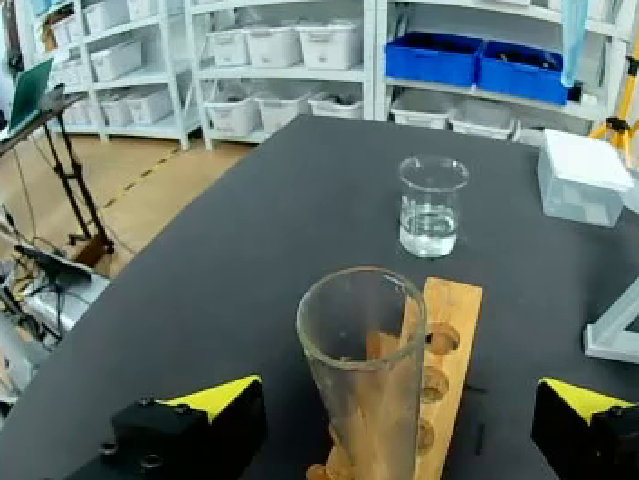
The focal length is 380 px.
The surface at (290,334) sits 1.0 ft from the camera.
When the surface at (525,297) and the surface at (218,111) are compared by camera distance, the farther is the surface at (218,111).
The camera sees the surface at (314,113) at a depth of 6.7 ft.
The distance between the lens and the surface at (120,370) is 1.0 ft.
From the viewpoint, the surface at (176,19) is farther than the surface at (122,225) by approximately 1.6 ft.
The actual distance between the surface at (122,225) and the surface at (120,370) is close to 6.1 ft.
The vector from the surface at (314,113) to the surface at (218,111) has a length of 2.1 ft.
